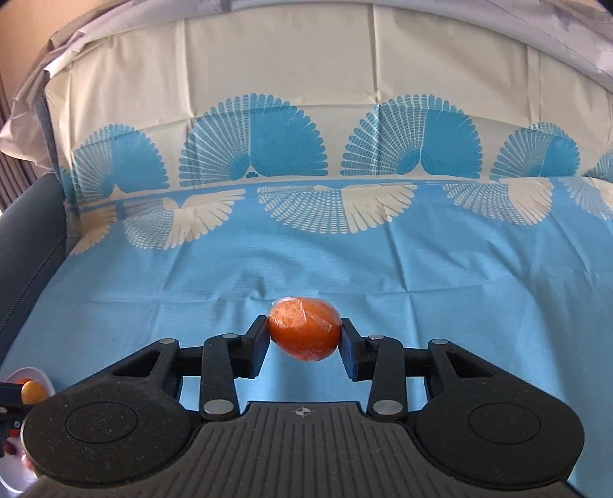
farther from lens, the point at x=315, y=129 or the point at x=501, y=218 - the point at x=315, y=129
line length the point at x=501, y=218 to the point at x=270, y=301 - 37 centimeters
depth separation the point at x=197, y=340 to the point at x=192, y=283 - 7 centimeters
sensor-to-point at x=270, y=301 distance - 33 centimeters
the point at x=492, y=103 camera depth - 39 centimeters
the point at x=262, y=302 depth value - 33 centimeters
